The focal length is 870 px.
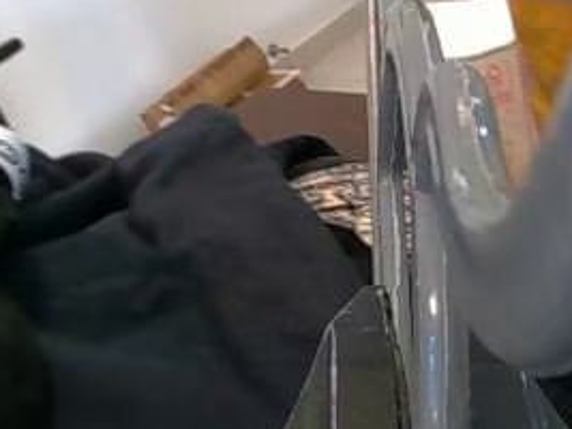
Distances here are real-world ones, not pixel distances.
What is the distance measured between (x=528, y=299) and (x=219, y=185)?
284 millimetres

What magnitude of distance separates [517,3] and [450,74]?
25.0cm

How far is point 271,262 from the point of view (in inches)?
11.37

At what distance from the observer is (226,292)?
0.903 ft

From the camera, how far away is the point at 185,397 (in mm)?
238

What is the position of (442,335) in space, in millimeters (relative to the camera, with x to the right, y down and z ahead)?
(12, 9, 67)

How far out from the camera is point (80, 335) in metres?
0.263

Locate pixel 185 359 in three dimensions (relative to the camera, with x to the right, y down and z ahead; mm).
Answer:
(-29, 42, 252)

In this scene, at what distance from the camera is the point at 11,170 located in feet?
1.113

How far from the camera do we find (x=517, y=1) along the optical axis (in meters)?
0.299

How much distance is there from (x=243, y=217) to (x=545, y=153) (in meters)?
0.261

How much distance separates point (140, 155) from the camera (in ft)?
1.206

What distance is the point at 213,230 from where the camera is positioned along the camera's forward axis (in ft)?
0.998

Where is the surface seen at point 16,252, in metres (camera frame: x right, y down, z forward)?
(-0.094, 0.013, 0.302)

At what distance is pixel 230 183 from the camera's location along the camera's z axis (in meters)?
0.337

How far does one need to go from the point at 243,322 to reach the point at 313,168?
11.5cm

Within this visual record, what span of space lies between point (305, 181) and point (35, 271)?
11.2cm
